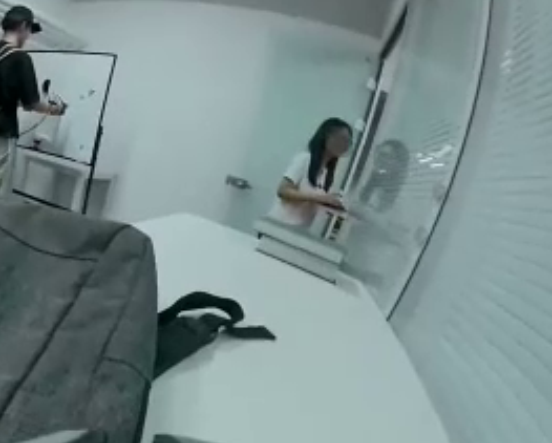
> Does the gap between the lens and the spot at pixel <393, 414> exceed 60 centimeters? True or false?
False
> Depth-wise, the spot at pixel <299, 124> or the spot at pixel <273, 223>: which comes first? Reply in plain English.
It looks like the spot at pixel <273, 223> is nearer.
> the spot at pixel <276, 9> or the spot at pixel <61, 351> nearer to camera
Reply in plain English.
That would be the spot at pixel <61, 351>.
> Which object, the spot at pixel <217, 127> or the spot at pixel <93, 223>, has more distance to the camera? Reply in plain English.
The farther one is the spot at pixel <217, 127>.
> I want to know how far the spot at pixel <393, 414> is from the spot at pixel <217, 127>. Use centimeters. Reply in plain English.
They're about 273.2 centimeters apart.
